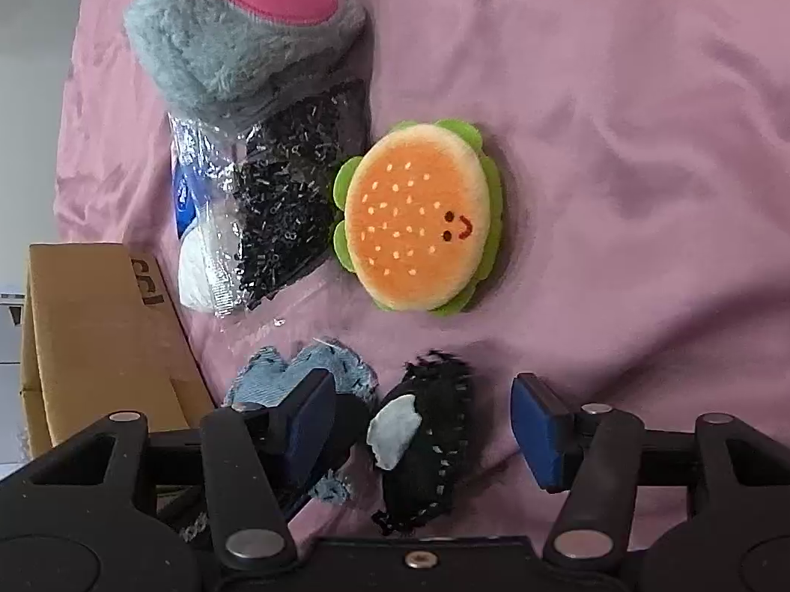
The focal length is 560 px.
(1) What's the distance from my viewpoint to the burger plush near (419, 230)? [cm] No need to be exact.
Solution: 16
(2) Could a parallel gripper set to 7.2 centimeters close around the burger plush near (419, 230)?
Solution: yep
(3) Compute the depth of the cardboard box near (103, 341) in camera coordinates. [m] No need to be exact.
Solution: 0.27
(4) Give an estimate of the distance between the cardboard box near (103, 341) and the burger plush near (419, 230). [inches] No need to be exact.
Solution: 8
